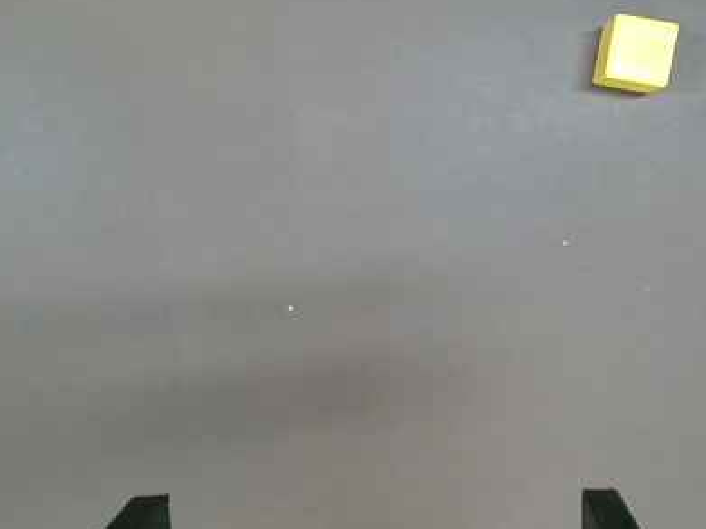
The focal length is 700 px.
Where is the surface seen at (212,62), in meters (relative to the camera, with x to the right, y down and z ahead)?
(-0.118, -0.171, 0.601)

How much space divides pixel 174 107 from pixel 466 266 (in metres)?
0.285

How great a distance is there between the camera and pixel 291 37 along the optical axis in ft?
1.933

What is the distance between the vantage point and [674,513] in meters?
0.602

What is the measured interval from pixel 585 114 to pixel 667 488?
0.338 meters

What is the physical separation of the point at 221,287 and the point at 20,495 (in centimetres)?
27.9

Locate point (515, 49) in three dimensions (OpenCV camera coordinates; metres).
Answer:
(0.135, -0.178, 0.566)

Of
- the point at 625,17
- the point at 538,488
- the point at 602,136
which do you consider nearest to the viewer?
the point at 625,17

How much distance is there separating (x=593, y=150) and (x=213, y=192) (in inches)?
12.81

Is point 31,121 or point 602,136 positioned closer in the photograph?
point 602,136

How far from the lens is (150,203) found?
62.6 cm

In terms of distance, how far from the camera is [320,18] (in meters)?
0.584

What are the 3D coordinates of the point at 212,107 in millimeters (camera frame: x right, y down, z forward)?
(-119, -134, 607)

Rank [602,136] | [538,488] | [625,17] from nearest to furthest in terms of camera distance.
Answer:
[625,17], [602,136], [538,488]

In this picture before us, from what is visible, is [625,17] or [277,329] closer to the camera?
[625,17]

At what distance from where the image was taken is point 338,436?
0.633 metres

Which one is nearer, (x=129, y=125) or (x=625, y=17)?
(x=625, y=17)

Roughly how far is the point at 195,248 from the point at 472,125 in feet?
0.858

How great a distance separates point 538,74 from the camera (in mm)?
566

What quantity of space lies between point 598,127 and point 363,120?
0.197 metres

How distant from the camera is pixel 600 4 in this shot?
1.808 ft

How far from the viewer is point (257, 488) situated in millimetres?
651

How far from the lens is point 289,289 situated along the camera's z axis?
2.033 feet
